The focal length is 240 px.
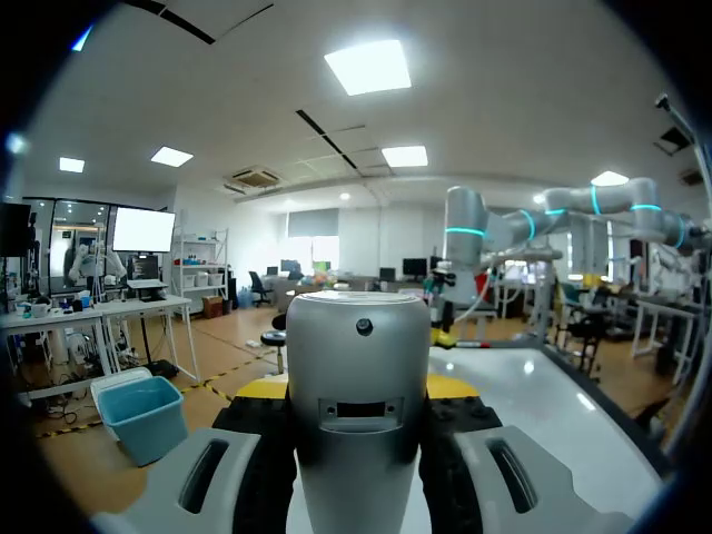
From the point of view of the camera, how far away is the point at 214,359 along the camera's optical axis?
6.717 feet

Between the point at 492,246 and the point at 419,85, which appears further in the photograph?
the point at 419,85

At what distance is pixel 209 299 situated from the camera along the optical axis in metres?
3.65

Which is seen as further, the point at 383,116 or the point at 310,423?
the point at 383,116

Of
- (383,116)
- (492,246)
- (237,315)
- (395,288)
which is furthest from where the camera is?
(395,288)

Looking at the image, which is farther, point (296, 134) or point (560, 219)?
point (296, 134)

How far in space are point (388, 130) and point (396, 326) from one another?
296.1 cm

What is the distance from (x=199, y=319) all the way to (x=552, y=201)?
4.59 metres

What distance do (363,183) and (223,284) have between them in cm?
346.3

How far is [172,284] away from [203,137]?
2.77m

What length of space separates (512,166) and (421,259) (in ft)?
8.44

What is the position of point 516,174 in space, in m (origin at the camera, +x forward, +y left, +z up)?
(3.064, -2.606, 1.701)

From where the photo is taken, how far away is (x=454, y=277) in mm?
521

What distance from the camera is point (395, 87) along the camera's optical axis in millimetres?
1567

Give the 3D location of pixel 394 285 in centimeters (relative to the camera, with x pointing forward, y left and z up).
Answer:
(478.8, -67.2, -20.5)

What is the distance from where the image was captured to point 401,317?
0.07 meters

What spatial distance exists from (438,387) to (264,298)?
223.58 inches

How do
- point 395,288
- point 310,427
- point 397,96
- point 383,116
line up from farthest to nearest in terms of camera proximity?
point 395,288
point 383,116
point 397,96
point 310,427

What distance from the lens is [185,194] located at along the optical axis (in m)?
3.52

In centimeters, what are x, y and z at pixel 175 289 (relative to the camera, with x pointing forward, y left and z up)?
(335.0, 343.4, -26.7)

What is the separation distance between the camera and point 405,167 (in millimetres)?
3571

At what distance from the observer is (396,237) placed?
4915 millimetres

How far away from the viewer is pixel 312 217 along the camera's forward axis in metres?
5.38
